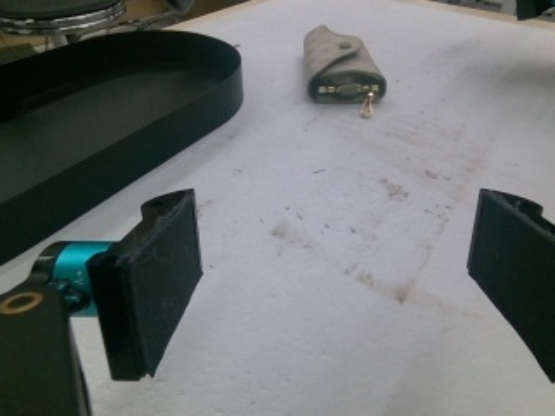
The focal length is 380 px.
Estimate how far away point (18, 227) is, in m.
0.18
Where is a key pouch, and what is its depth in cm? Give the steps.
Location: (344, 73)
Opposite edges: (305, 67), (371, 61)
Apparent size = √((371 − 305)² + (67 − 61)²) = 66 px
Actual size ≈ 5.3 cm
Depth = focal length × actual size / apparent size = 380 × 5.3 / 66 = 30.5 cm
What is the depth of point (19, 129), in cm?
26.6
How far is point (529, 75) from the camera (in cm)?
36.0
